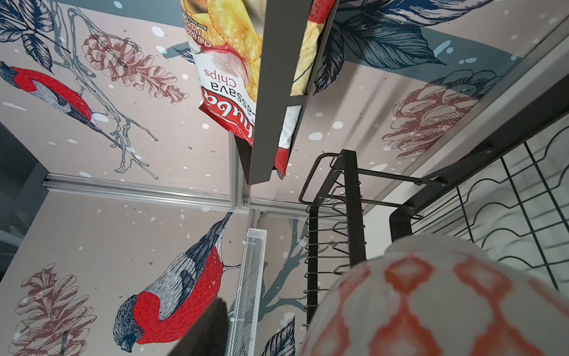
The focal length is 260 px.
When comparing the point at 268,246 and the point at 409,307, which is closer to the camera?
the point at 409,307

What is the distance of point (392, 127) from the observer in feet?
1.787

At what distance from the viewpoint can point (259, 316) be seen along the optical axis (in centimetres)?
77.0

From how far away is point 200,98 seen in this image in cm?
53.0

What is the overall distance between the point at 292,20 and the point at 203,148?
1.679 ft

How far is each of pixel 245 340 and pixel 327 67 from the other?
0.631 metres

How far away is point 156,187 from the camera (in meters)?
0.838

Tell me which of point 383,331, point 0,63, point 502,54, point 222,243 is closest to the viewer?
point 383,331

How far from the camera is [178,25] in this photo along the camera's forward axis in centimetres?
40.4

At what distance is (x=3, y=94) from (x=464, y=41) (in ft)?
2.811

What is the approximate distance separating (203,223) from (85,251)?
0.989 ft

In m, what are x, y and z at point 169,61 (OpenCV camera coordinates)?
(-0.195, -0.189, 0.462)

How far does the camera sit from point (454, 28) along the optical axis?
35.3 centimetres

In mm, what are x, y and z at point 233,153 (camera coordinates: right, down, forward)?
(-107, -52, 577)

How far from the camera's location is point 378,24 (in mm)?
366

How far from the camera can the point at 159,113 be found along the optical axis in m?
0.578

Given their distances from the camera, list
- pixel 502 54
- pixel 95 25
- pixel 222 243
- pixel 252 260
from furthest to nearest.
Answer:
pixel 222 243 > pixel 252 260 > pixel 95 25 > pixel 502 54

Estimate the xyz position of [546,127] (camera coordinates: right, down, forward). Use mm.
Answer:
(314, -56, 283)

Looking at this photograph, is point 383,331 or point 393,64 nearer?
point 383,331

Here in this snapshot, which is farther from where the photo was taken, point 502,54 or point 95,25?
point 95,25

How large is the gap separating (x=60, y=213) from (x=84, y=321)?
0.941 ft

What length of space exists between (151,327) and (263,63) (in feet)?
2.422

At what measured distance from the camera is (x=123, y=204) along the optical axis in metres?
0.834
